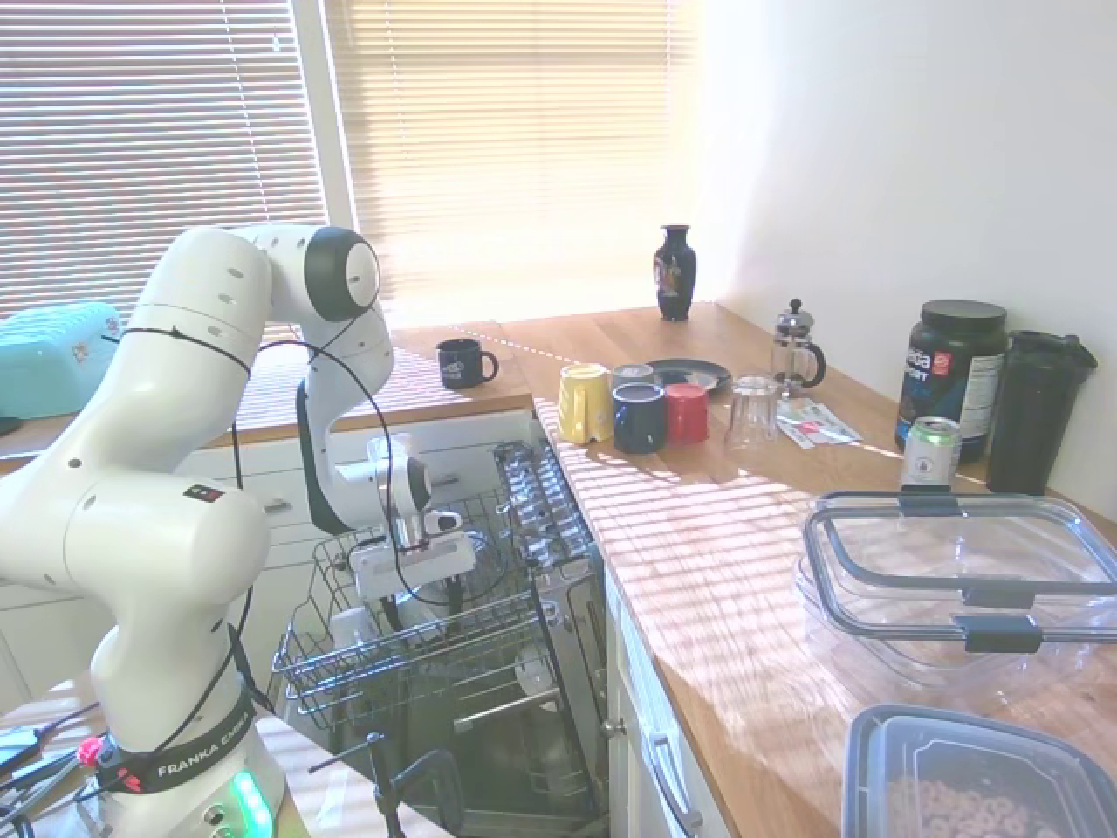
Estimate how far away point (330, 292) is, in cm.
71.3
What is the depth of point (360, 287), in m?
0.734
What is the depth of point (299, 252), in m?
0.709
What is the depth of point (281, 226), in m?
0.737
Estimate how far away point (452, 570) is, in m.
1.156
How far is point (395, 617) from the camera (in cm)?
112.1
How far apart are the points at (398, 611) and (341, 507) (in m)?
0.236
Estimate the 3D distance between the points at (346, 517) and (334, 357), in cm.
26.3
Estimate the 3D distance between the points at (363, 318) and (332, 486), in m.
0.276
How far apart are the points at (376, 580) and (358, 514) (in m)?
0.158
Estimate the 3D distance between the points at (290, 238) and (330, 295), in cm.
7.5
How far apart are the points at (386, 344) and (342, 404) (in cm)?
9.9
